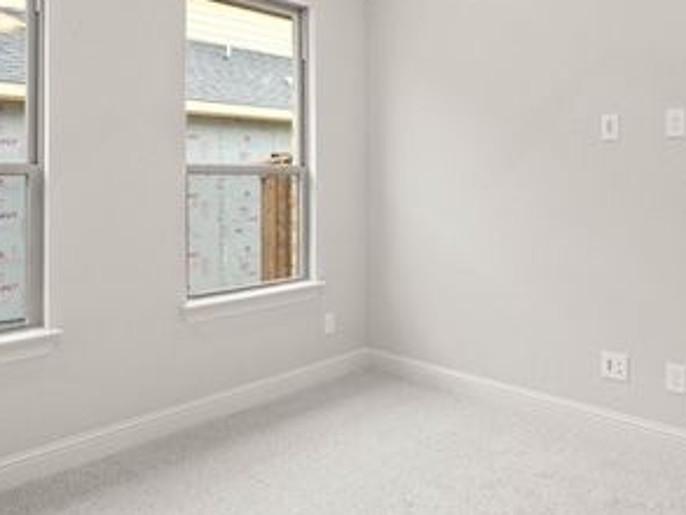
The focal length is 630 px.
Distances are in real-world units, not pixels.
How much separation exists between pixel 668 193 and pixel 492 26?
1.19m

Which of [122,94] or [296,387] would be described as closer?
[122,94]

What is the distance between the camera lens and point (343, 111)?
11.8ft

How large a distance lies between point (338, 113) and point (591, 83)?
1.46 metres

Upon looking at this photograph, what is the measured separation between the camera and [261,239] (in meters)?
3.48

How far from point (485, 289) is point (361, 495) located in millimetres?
1241

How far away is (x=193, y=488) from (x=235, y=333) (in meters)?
0.87

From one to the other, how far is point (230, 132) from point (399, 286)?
1.28 metres

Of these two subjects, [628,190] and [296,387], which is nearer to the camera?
[628,190]

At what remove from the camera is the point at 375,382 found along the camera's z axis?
364 centimetres

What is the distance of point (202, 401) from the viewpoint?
3.14 m

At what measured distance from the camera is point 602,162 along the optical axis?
266 cm

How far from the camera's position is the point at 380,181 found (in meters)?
3.69

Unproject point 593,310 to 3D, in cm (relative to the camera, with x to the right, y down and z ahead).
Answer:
(113, 23, 278)

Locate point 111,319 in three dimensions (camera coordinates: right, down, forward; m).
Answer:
(-0.96, 0.24, 2.81)

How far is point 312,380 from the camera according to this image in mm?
3614

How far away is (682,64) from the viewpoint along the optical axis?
2.36 metres

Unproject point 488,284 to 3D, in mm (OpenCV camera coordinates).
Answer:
(752, 123, 3198)

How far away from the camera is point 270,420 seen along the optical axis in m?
3.16

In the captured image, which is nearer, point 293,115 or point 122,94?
point 122,94

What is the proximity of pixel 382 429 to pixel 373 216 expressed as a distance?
128 centimetres
